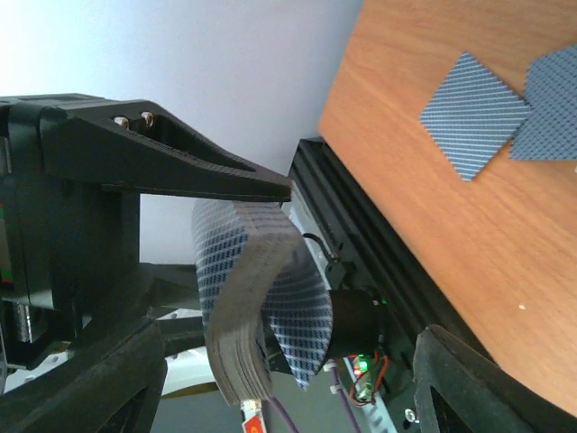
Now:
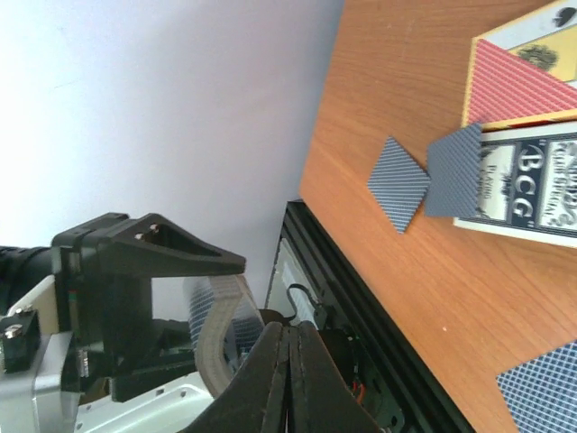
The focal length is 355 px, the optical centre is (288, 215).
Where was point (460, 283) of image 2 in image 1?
[559, 251]
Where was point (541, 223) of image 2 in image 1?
out of view
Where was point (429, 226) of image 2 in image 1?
[515, 173]
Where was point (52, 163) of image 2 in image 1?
[16, 60]
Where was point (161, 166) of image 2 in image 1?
[156, 79]
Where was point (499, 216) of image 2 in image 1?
out of view
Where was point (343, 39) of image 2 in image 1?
out of view
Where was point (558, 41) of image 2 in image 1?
out of view
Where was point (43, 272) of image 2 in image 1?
out of view
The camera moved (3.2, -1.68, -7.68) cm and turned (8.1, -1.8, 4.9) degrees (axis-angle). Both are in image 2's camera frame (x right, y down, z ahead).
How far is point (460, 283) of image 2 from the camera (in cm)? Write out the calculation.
In image 1: (559, 251)
Lens distortion: small
With the camera's turn undone = (559, 251) rotated by (-8.1, 1.8, -4.9) degrees = (587, 279)
Disparity in x = 587 - 460 = 127 px
Pixels from centre = 587 - 288 = 299 px
Depth = (focal length * move right - pixels from centre * move ahead) / disparity = (355 * 3.2 - 299 * (-7.68)) / 127 = (1136 - (-2296.32)) / 127 = 3432.32 / 127 = 27.0 cm
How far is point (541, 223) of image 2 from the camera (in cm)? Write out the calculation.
In image 1: out of view, so can't triangulate
Depth by eye ~ 19.2 cm
